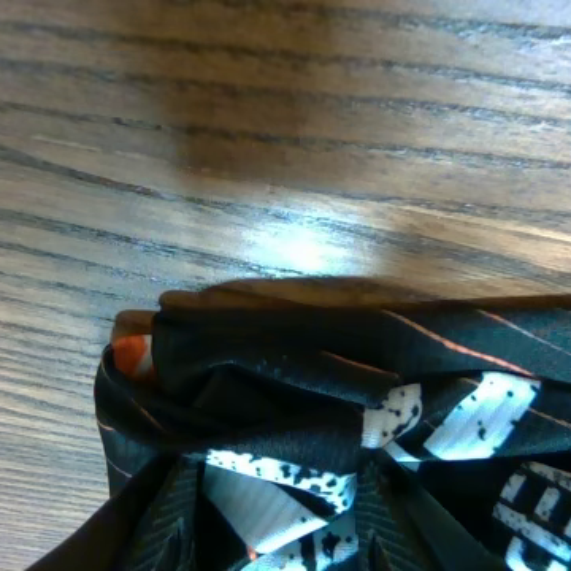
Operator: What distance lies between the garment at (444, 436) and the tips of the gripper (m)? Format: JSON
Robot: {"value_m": 0.031}
